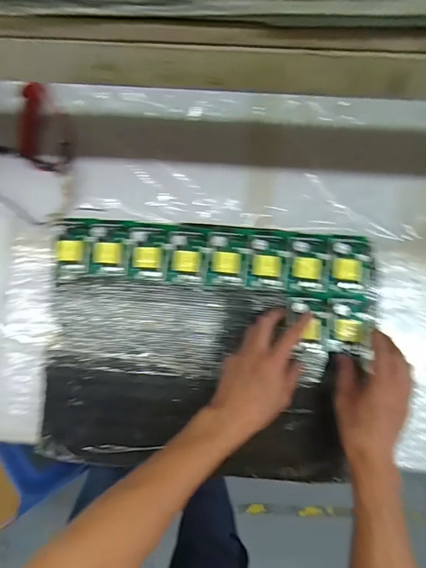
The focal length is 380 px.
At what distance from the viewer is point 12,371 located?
0.60 m

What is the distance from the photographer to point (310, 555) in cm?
127.2

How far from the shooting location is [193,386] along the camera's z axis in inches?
21.50

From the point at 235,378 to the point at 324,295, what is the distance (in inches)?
7.34

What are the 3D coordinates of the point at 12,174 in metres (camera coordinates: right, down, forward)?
(-0.321, -0.176, 0.603)

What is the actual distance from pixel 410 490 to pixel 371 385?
160.8 centimetres

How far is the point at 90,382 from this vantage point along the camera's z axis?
0.55 metres

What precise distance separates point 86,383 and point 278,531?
1133 millimetres

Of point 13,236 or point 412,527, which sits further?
point 412,527

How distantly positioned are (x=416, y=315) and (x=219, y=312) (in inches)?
12.30

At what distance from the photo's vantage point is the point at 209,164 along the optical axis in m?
0.61

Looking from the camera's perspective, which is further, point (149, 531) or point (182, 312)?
point (182, 312)

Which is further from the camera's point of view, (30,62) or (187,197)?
(187,197)

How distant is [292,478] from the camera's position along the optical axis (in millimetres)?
528

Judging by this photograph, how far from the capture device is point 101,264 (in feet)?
1.78

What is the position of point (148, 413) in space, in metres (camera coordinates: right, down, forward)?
(-0.095, 0.190, 0.552)

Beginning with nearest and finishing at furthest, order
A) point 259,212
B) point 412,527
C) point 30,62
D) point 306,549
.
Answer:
point 30,62
point 259,212
point 306,549
point 412,527

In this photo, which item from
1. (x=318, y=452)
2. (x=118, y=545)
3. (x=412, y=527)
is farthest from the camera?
(x=412, y=527)

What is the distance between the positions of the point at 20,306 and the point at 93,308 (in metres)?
0.15

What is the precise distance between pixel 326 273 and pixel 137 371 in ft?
1.00

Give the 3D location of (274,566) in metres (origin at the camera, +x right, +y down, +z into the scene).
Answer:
(0.210, 0.963, 1.285)

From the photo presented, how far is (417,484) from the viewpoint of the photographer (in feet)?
5.43

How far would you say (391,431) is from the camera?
17.47 inches
